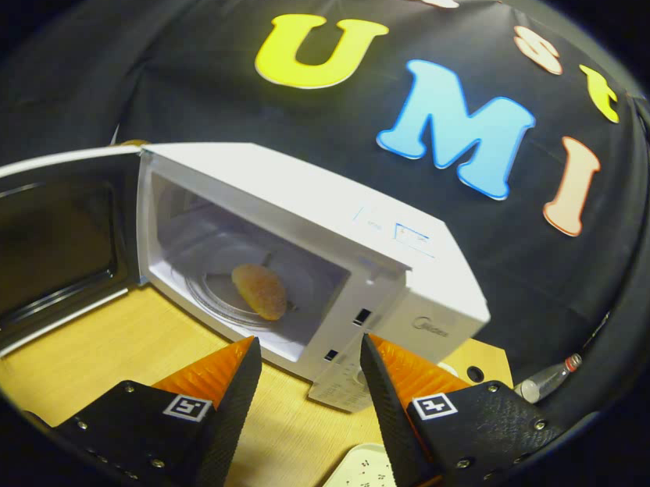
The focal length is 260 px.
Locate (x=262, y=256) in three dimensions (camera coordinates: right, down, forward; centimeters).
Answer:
(-11.7, 2.8, 46.2)

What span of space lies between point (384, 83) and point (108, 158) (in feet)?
1.81

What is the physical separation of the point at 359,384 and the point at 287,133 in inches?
22.14

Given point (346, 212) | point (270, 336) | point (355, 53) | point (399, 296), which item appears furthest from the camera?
point (355, 53)

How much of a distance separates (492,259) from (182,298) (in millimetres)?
661

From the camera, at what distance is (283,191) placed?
232 mm

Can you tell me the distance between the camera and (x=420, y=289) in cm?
16.3

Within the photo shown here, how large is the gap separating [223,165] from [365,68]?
0.45 m

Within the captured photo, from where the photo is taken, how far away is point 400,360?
0.12m

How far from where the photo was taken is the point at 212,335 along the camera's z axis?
32.0cm

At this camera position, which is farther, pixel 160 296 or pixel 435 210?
pixel 435 210

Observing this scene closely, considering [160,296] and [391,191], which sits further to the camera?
[391,191]

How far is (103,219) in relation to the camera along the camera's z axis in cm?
21.8

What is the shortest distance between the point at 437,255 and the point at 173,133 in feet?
2.35

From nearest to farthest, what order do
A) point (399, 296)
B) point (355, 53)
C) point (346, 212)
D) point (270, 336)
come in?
point (399, 296)
point (346, 212)
point (270, 336)
point (355, 53)

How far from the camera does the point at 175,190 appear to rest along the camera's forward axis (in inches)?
12.73

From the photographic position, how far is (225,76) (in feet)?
1.54

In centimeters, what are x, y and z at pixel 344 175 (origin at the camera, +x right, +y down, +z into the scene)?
(4.5, -17.5, 54.5)

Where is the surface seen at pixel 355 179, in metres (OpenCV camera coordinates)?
(0.069, -0.162, 0.544)

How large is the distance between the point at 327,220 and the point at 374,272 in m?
0.06

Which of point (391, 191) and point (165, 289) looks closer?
point (165, 289)

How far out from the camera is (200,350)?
28.7cm

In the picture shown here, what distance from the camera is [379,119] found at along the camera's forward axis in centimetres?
48.0
